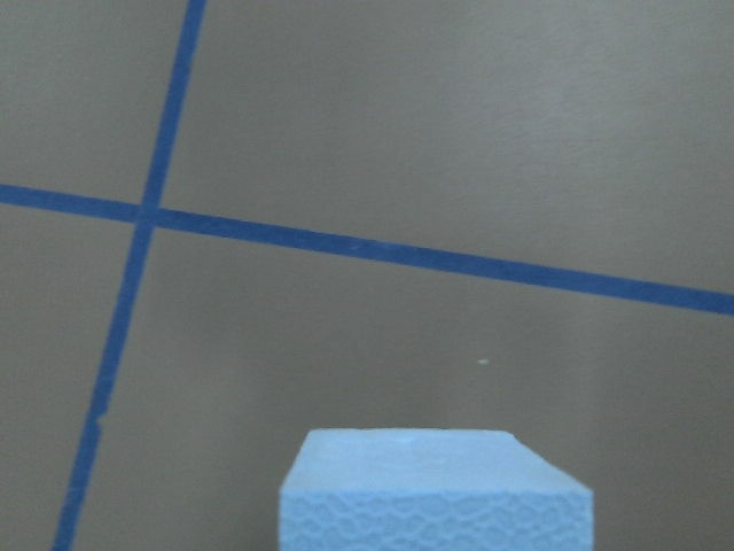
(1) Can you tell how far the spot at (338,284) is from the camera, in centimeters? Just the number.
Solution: 25.9
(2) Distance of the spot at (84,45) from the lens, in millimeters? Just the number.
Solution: 282
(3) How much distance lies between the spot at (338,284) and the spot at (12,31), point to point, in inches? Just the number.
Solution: 8.9
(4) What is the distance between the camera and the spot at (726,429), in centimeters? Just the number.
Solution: 24.2
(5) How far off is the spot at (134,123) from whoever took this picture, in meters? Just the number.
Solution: 0.275
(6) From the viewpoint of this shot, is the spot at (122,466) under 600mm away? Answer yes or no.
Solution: Yes
